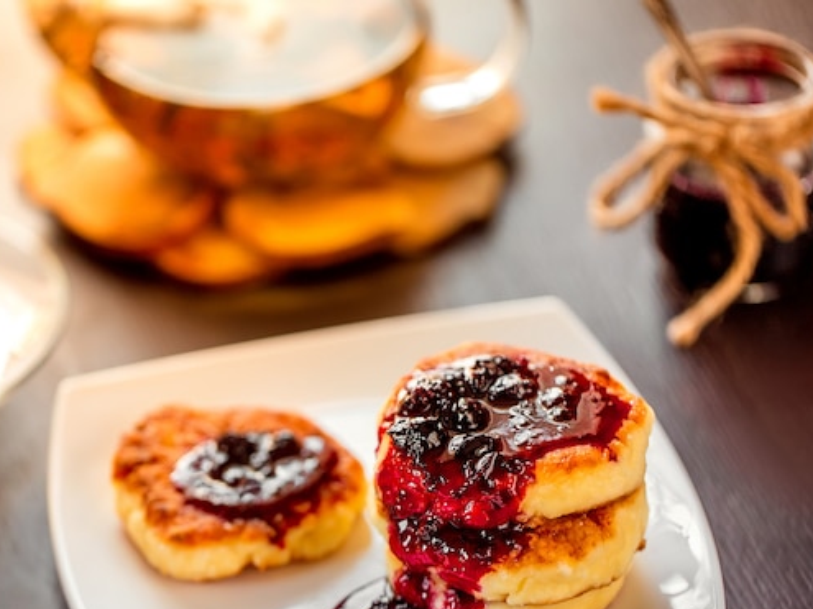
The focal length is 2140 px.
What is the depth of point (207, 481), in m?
0.648
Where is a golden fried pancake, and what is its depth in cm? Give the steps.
Location: (552, 557)
Endpoints: (391, 573), (644, 527)
Span in pixels = √((644 − 391)² + (573 − 527)²) = 257 px
True span ≈ 7.1 cm
Distance from the camera = focal length × true span ÷ span in pixels = 2140 × 7.1 ÷ 257 = 59.1 cm
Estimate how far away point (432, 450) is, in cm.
60.1
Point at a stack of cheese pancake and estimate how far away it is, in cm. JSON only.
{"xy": [509, 488], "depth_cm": 58.8}
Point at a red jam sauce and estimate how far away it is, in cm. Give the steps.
Location: (257, 476)
Endpoints: (169, 478), (329, 470)
Span in pixels = √((329 − 169)² + (478 − 470)²) = 160 px
True span ≈ 4.8 cm
Distance from the camera = focal length × true span ÷ span in pixels = 2140 × 4.8 ÷ 160 = 64.2 cm
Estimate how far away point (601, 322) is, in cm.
75.4
